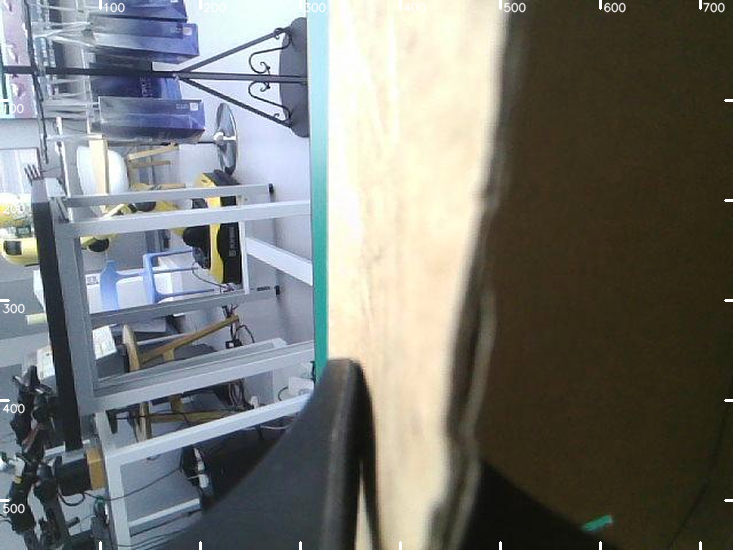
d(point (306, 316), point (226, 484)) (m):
0.96
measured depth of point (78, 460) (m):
2.05
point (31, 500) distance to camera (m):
2.04
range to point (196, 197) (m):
3.37
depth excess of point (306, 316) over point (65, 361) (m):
1.15
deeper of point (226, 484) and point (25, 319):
point (25, 319)
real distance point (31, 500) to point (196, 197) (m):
1.80
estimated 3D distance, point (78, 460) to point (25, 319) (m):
3.73
